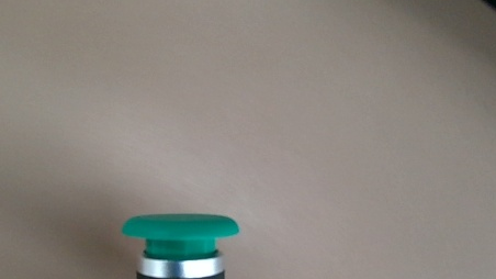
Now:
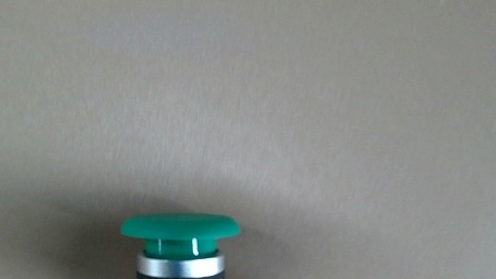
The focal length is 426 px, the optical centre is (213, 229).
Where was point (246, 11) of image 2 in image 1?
[356, 238]
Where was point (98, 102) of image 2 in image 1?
[281, 271]
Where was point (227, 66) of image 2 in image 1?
[343, 262]
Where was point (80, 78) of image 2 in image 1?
[275, 259]
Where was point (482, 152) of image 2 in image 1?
out of view
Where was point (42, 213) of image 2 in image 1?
out of view
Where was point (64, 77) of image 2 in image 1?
[267, 257]
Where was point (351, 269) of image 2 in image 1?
out of view
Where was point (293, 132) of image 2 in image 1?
out of view
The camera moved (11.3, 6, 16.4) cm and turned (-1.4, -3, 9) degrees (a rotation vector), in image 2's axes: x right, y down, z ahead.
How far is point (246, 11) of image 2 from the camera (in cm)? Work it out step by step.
Same point in image 1: (356, 238)
Lens distortion: small
Corrected for the turn = (356, 238) rotated by (1.4, 3, -9) degrees = (380, 203)
Shift in y = 203 − 11 = 192 px
Pixels from centre = 203 − 229 = -26 px
Depth = (focal length × move down − pixels from centre × move ahead) / shift = (426 × 6 − (-26) × 16.4) / 192 = (2556 − (-426.4)) / 192 = 2982.4 / 192 = 15.5 cm
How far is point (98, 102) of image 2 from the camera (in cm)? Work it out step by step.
Same point in image 1: (281, 271)
Lens distortion: small
Corrected for the turn = (281, 271) rotated by (1.4, 3, -9) degrees = (309, 248)
Shift in x = 309 − 98 = 211 px
Pixels from centre = 309 − 213 = 96 px
Depth = (focal length × move right − pixels from centre × move ahead) / shift = (426 × 11.3 − 96 × 16.4) / 211 = (4813.8 − 1574.4) / 211 = 3239.4 / 211 = 15.4 cm
